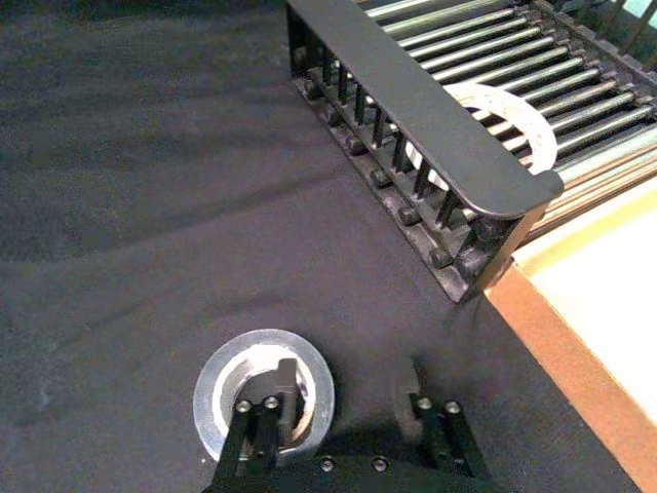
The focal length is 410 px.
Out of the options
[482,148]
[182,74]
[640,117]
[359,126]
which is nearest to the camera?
[482,148]

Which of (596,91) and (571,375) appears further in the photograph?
(596,91)

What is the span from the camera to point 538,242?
188 mm

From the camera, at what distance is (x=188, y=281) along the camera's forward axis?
0.733ft

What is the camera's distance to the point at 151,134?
28.6 cm

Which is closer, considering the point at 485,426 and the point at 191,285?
the point at 485,426

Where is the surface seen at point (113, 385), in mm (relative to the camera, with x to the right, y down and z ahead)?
(-105, 64, 194)

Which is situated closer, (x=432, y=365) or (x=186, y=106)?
(x=432, y=365)

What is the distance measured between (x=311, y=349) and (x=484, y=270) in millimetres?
86

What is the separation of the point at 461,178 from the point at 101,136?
0.259 meters

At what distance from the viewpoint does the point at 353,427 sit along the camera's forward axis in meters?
0.183

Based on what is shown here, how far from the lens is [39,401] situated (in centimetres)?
19.0

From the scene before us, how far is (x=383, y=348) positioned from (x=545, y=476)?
0.286ft

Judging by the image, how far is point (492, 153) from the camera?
0.502ft

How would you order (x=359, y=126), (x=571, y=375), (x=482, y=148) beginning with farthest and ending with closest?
1. (x=359, y=126)
2. (x=571, y=375)
3. (x=482, y=148)

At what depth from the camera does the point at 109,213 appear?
24.9 cm

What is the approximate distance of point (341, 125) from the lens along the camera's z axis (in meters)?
0.280

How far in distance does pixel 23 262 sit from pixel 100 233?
0.044m

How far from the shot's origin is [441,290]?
22.0 cm

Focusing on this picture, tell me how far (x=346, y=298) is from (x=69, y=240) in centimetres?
16.8

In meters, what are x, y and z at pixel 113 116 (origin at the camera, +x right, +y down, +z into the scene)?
(-0.161, -0.101, 0.296)

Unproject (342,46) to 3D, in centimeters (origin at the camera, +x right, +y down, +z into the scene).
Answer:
(0.5, -9.7, 19.0)

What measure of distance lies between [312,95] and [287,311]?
16.9 centimetres
